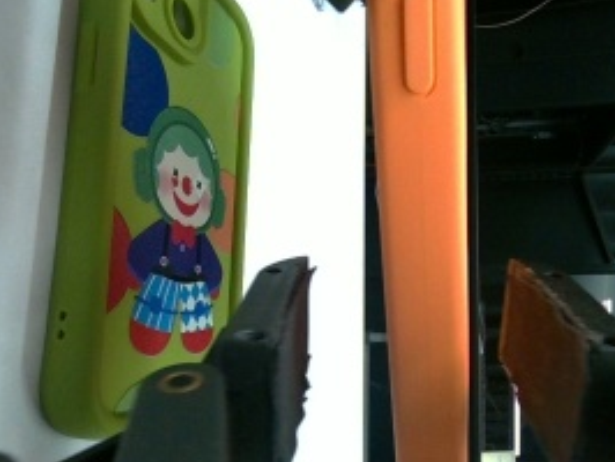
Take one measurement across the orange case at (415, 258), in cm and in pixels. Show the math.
True span ≈ 1.2 cm
Edges: (385, 259), (468, 258)
Span in pixels = √((468 - 385)² + (259 - 258)²) = 83 px
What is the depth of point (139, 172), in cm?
13.7
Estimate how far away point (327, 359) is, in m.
0.336
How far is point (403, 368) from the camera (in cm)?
7.8
